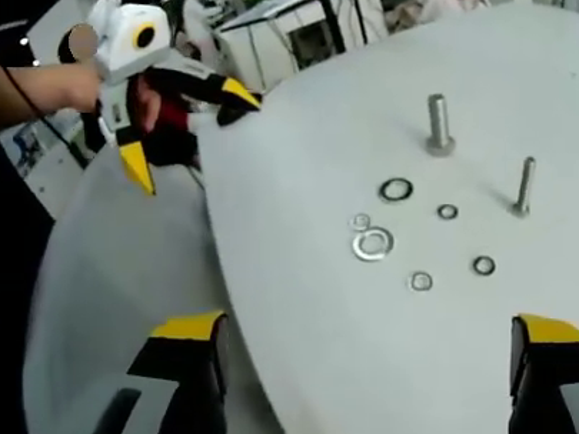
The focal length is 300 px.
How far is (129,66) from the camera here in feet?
0.700

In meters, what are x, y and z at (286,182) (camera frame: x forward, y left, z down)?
(0.360, 0.004, -0.041)

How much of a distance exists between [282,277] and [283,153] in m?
0.199

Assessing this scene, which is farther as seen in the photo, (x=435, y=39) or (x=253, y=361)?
(x=435, y=39)

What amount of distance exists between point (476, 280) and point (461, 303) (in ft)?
0.073

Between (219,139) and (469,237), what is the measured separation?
450 millimetres

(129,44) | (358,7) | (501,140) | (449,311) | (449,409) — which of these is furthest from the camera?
(358,7)

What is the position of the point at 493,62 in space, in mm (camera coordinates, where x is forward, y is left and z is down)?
(388, -344, -270)

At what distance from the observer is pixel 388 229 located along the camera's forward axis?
0.255m

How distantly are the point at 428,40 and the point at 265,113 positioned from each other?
40.9cm

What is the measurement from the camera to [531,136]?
24.9cm

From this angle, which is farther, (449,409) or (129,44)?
(129,44)

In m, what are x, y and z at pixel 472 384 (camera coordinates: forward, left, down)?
(0.144, -0.106, 0.110)

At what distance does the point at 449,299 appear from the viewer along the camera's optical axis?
0.621ft

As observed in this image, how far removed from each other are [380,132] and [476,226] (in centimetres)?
18.8

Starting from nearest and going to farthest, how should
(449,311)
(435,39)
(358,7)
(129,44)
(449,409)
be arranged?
(449,409) < (449,311) < (129,44) < (435,39) < (358,7)

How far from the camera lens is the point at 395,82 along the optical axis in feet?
1.464

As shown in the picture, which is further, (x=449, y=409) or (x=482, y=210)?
(x=482, y=210)

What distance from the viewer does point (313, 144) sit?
39.4 centimetres

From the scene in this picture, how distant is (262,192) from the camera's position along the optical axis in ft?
1.196

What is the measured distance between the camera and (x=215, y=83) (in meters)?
0.299

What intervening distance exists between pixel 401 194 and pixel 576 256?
173mm

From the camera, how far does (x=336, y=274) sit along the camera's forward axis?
0.805 feet
